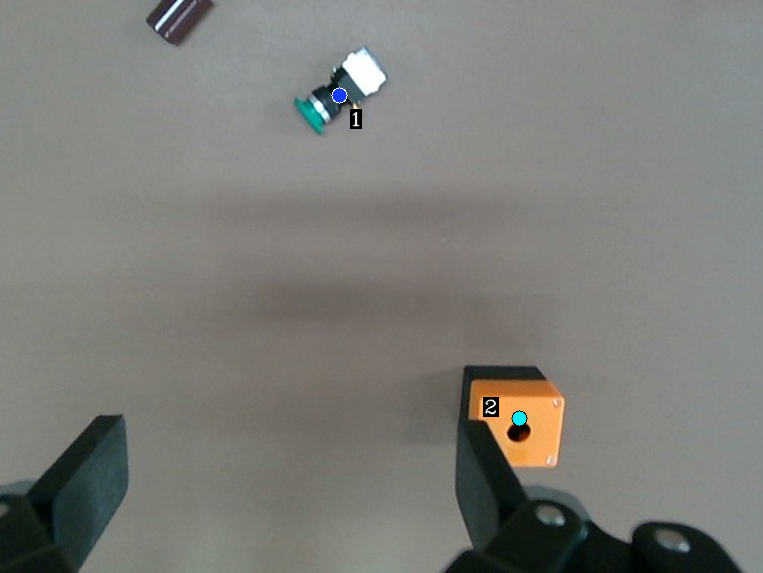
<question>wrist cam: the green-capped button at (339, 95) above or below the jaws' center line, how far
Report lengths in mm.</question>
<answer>Target offset 134 millimetres up.</answer>
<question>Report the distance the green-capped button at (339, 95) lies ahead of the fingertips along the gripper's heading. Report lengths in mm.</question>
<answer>Around 339 millimetres to go.</answer>
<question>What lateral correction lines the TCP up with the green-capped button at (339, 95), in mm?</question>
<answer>19 millimetres right, roughly.</answer>
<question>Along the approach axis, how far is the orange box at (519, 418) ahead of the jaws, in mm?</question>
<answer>Roughly 333 millimetres.</answer>
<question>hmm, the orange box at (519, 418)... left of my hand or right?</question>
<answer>Pretty sure it's right.</answer>
